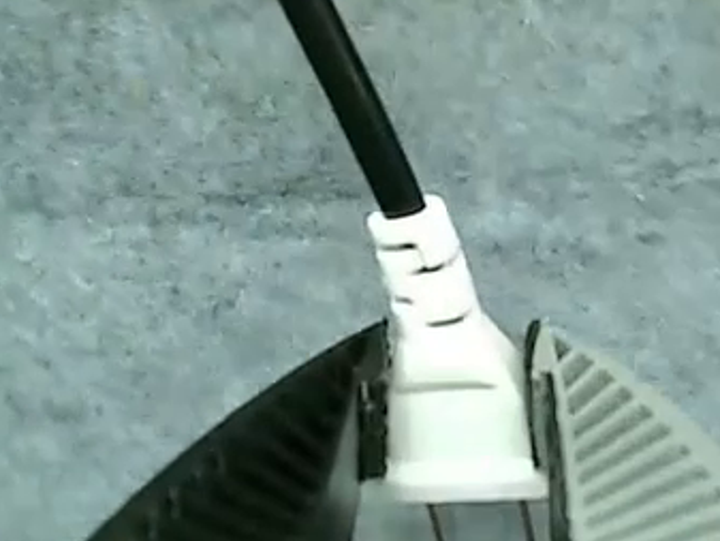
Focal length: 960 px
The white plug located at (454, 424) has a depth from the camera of 121 mm.
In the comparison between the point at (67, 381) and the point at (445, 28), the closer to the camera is the point at (445, 28).
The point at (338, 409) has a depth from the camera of 115 mm.
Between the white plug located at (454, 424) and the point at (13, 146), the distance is 98 mm.
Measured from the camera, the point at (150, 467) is 183 mm away.
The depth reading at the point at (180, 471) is 103 mm.
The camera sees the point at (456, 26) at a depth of 151 mm.
